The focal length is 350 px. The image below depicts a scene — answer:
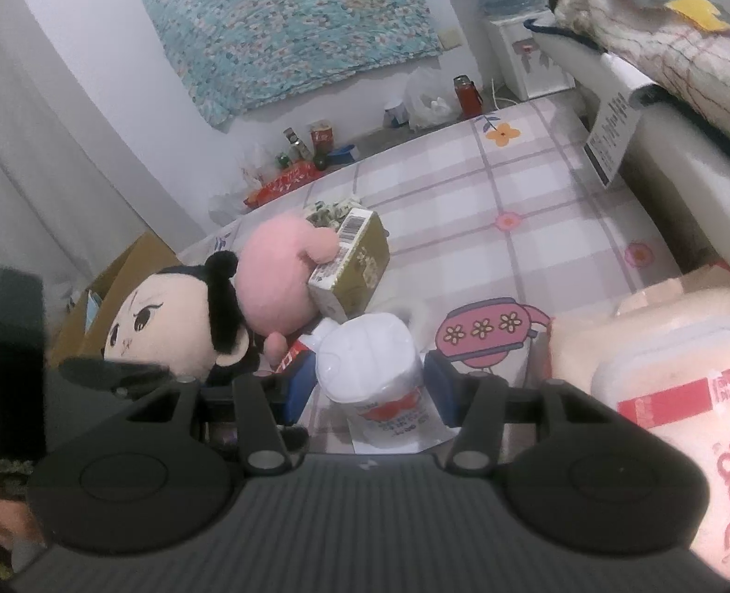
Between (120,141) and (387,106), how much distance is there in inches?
48.84

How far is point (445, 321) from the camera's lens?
0.22 m

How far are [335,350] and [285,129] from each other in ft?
5.89

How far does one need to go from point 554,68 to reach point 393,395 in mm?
1547

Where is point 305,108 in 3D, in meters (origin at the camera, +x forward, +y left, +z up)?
(1.554, 0.303, 0.945)

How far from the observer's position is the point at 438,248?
26.2 cm

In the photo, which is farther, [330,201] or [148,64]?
[148,64]

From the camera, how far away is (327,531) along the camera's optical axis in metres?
0.04

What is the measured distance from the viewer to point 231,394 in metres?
0.08

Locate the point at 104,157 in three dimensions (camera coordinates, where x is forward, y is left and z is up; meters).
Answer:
(1.151, 1.191, 0.613)

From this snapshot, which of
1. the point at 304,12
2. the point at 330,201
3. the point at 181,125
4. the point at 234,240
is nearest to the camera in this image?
the point at 330,201

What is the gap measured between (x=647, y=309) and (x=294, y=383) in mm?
144

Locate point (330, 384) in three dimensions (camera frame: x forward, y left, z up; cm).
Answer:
(11.6, 1.2, -3.0)

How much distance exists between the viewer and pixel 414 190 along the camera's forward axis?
1.058ft

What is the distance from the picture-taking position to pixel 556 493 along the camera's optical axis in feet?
0.15

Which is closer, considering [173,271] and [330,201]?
[173,271]

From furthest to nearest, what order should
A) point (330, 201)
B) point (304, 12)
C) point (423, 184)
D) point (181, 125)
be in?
point (181, 125), point (304, 12), point (330, 201), point (423, 184)

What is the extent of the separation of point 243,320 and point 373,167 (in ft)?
0.81

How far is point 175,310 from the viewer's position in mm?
208

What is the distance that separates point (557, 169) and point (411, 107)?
1339 mm

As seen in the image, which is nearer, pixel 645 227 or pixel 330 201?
pixel 645 227

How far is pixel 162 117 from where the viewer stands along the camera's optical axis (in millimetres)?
1290

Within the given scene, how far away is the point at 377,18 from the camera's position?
115.8 centimetres
